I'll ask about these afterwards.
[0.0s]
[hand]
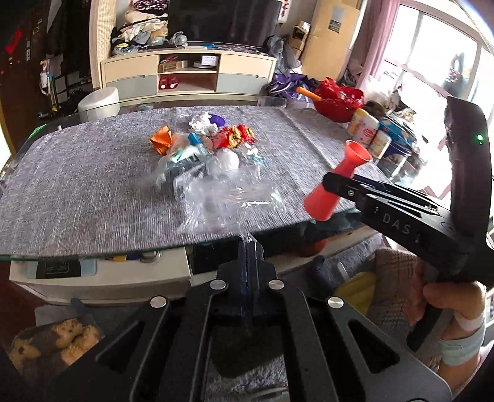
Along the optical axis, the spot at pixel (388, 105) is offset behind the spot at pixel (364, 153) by 16.5 in.
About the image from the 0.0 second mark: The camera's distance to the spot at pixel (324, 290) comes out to 20.9 in.
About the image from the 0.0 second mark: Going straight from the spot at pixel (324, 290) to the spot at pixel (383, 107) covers 28.2 in.
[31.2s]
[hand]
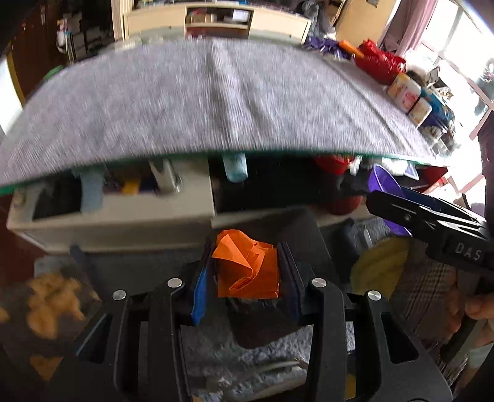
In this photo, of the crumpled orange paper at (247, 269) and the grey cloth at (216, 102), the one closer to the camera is the crumpled orange paper.
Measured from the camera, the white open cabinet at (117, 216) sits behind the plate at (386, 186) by 4.2 in.
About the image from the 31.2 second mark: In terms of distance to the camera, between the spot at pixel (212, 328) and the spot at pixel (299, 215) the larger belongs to the spot at pixel (212, 328).
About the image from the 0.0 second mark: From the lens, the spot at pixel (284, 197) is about 11.7 in away.
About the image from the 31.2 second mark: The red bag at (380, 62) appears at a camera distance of 14.5 in.
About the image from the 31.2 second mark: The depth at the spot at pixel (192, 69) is 9.1 in.
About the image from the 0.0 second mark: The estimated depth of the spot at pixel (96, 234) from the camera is 7.4 in.
